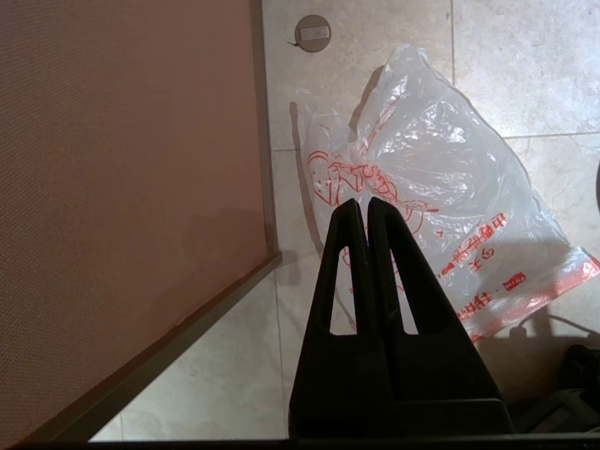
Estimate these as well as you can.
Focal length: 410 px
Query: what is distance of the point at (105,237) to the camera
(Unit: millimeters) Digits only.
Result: 233
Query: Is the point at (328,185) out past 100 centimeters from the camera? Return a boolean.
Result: false
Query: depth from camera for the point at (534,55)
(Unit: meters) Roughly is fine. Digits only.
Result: 0.62
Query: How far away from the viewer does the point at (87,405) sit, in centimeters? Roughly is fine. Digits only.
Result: 20
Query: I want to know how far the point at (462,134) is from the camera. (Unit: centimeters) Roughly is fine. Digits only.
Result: 55
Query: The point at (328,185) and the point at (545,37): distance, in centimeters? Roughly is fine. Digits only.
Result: 43
